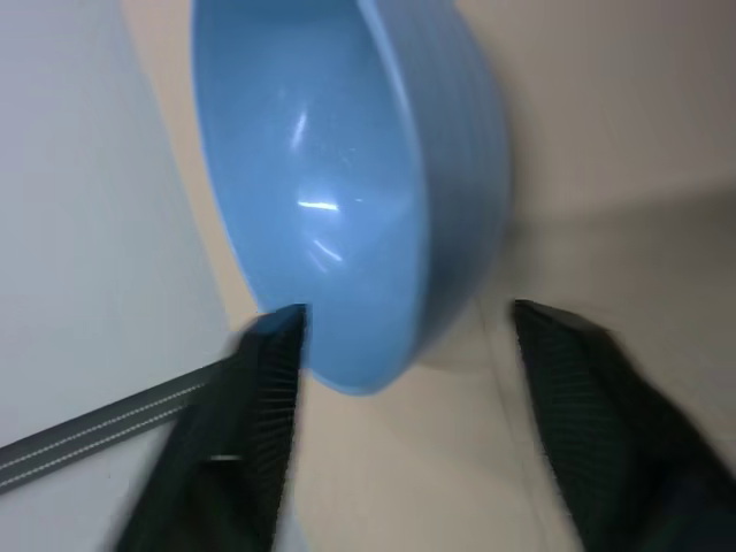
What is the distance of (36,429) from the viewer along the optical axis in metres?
0.60

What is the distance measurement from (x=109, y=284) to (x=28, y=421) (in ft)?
0.70

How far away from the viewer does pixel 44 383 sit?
598 mm

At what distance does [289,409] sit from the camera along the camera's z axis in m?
0.08

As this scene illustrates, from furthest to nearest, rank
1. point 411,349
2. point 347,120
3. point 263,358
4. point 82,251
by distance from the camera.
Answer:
point 82,251, point 347,120, point 411,349, point 263,358

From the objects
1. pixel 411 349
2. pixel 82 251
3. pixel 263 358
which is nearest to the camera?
pixel 263 358

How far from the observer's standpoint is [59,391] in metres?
0.61

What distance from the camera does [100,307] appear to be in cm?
60.9

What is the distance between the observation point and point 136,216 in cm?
61.0

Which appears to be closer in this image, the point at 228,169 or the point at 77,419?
the point at 228,169

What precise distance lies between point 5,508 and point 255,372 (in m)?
0.77

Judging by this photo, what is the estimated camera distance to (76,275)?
59.1 cm

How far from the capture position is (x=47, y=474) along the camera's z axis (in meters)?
0.62

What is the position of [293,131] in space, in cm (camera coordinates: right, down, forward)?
(-3.4, -6.8, 20.8)

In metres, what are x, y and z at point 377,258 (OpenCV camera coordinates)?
(0.004, -0.008, 0.190)

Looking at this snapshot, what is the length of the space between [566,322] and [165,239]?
0.64 m

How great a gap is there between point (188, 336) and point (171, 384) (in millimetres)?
78

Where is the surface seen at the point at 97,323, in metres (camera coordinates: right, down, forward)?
(-0.369, 0.062, 0.610)

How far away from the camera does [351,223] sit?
0.20 m

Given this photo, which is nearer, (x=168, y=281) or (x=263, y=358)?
(x=263, y=358)

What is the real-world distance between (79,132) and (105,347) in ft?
0.94

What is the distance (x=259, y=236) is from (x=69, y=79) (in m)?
0.53

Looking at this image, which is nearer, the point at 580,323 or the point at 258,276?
the point at 580,323
